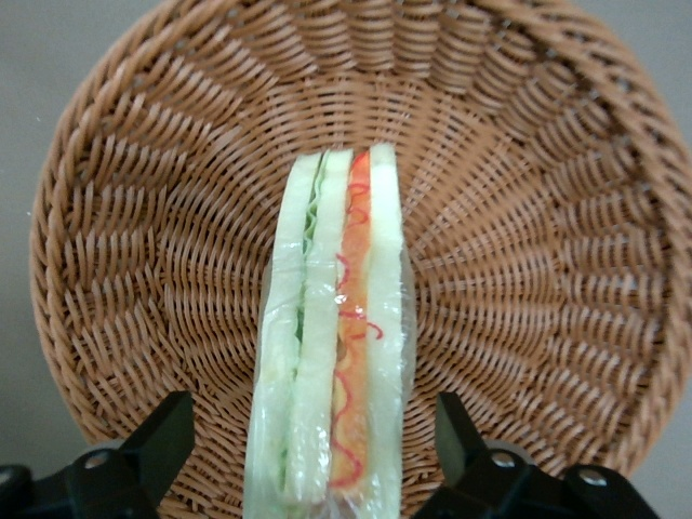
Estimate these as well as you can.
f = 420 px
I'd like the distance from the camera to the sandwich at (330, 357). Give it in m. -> 0.138 meters
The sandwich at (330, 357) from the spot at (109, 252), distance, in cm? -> 13.9 centimeters
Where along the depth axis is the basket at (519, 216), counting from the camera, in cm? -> 20.9 centimeters
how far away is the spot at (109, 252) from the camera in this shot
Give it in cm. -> 20.9 centimeters
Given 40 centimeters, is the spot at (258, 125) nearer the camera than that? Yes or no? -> yes
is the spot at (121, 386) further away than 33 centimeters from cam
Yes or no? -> no
